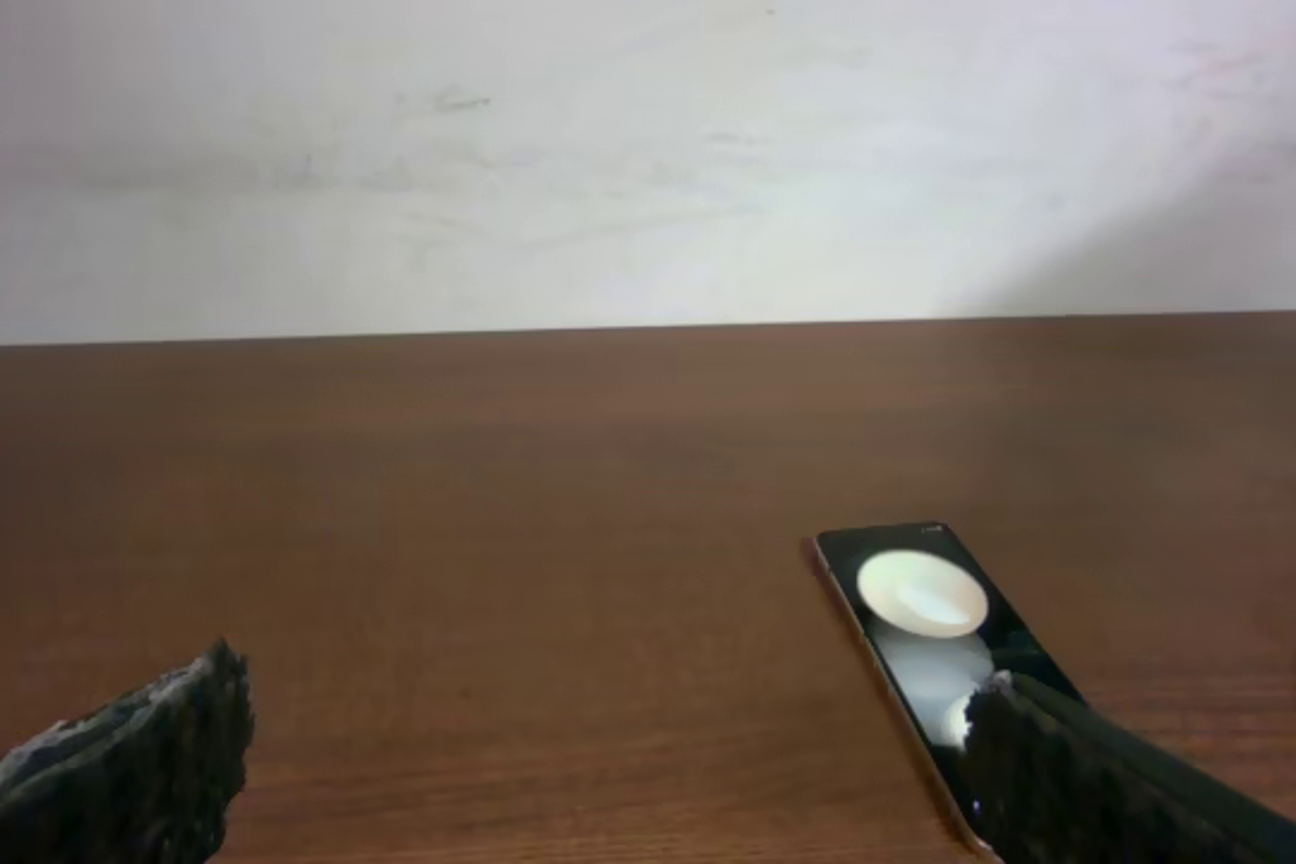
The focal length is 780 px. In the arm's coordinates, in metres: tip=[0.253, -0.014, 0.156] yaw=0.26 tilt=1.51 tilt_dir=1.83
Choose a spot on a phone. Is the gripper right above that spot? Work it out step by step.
Phone: pixel (942, 627)
Where the gripper would land: below the picture
Offset right in the picture ≈ 0.133 m
Offset up in the picture ≈ 0.178 m
Picture right, in the arm's axes = (cos(yaw), sin(yaw)) = (cos(0.26), sin(0.26)) = (0.966, 0.257)
Picture up, in the arm's axes = (-sin(yaw), cos(yaw)) = (-0.257, 0.966)
Move = offset right × picture right + offset up × picture up = 0.133 × (0.966, 0.257) + 0.178 × (-0.257, 0.966) = (0.083, 0.206) m
Target = tip + move = (0.253, -0.014) + (0.083, 0.206) = (0.336, 0.192) m
Length of the move = √(0.083² + 0.206²) = 0.222 m
Lined up (within 0.02 m)? 0.222 ≥ 0.02, so no
